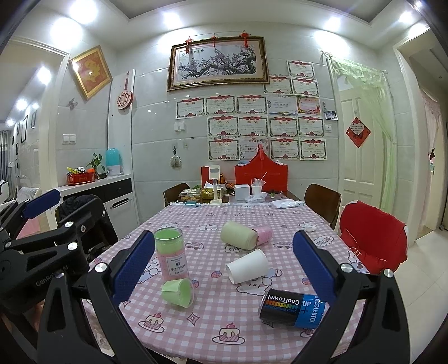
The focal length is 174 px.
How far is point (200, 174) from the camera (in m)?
1.56
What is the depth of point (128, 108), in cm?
151.6
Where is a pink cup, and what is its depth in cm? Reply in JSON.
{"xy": [264, 234], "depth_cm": 53.1}
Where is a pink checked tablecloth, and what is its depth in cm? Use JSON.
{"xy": [224, 316], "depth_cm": 26.1}
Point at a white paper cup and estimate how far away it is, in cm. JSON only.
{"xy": [247, 266], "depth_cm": 35.6}
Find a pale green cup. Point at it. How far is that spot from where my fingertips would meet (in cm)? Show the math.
Where the fingertips would meet: at (224, 230), depth ≈ 12.9 cm
Pale green cup: at (238, 235), depth ≈ 51.2 cm
Ahead = object depth - fingertip depth = 51.2 - 12.9 = 38.3 cm
Right of the fingertips ≈ 4.6 cm
Down from the fingertips ≈ 12.5 cm
Straight-line distance = √(ahead² + right² + down²) = √(38.3² + 4.6² + 12.5²) = 40.5 cm
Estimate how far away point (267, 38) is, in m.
1.26
